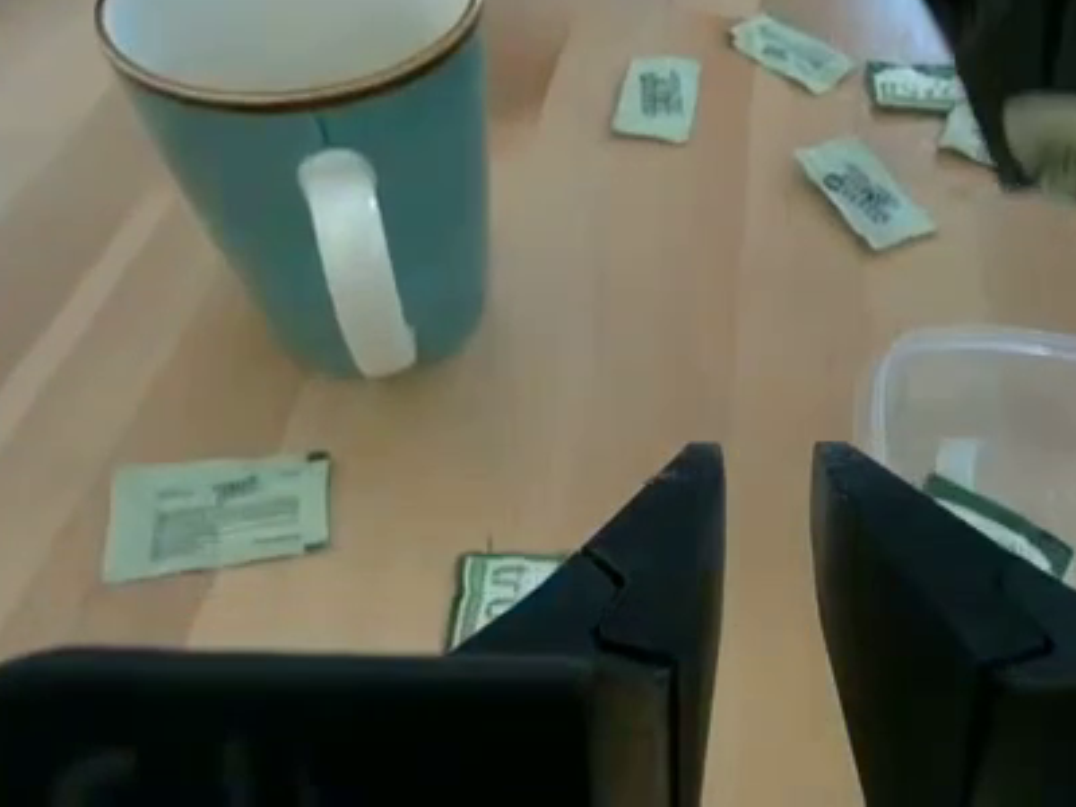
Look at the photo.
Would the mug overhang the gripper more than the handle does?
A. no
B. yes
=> B. yes
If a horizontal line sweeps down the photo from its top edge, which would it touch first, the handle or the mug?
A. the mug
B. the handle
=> A. the mug
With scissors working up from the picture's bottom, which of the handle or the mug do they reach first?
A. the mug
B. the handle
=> B. the handle
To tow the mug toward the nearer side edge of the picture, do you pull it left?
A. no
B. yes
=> B. yes
